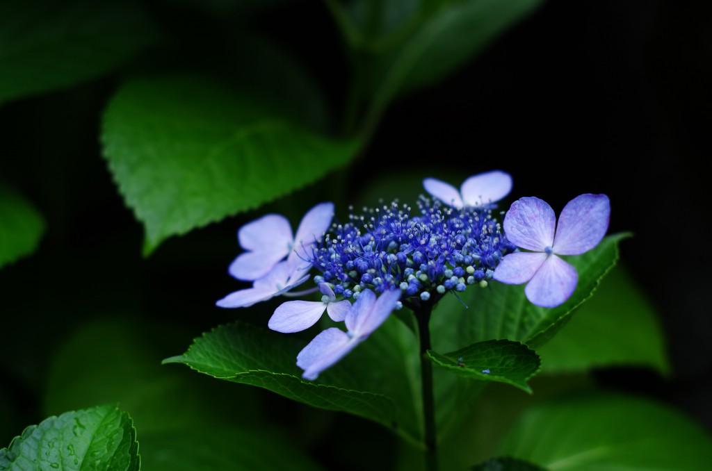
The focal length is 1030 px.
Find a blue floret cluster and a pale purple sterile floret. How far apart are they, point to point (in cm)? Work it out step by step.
Blue floret cluster: pixel (411, 251), depth ≈ 29.2 cm
Pale purple sterile floret: pixel (551, 244), depth ≈ 28.7 cm
Difference in the image plane ≈ 3.9 cm
Depth difference = 29.2 - 28.7 = 0.5 cm
Distance = sqrt(difference in the image plane^2 + depth difference^2) = sqrt(3.9^2 + 0.5^2) = 3.9 cm
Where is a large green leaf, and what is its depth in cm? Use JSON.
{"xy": [206, 153], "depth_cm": 41.6}
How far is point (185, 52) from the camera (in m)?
0.51
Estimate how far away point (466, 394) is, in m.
0.33
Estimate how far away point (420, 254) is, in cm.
29.0
